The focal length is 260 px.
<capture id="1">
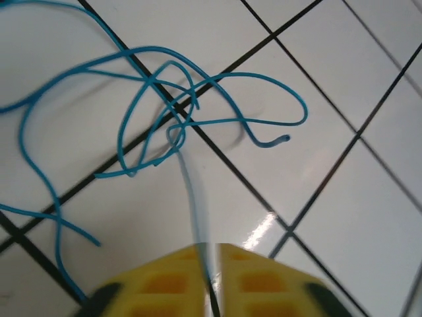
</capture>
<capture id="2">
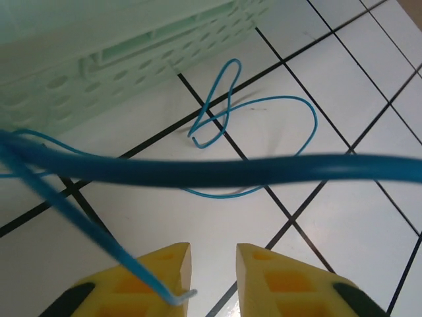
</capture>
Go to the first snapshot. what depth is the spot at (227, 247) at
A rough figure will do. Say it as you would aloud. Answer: nine centimetres
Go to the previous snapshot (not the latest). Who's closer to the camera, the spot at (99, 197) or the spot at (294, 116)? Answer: the spot at (99, 197)
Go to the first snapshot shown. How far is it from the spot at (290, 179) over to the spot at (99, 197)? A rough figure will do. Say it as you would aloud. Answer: eleven centimetres
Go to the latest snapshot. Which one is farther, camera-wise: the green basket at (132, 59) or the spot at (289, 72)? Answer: the spot at (289, 72)
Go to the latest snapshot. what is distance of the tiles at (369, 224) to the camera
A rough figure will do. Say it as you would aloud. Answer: twenty-one centimetres
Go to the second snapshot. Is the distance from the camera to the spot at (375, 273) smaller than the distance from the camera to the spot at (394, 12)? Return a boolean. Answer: true
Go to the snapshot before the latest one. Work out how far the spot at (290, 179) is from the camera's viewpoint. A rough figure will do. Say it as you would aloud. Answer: seventeen centimetres
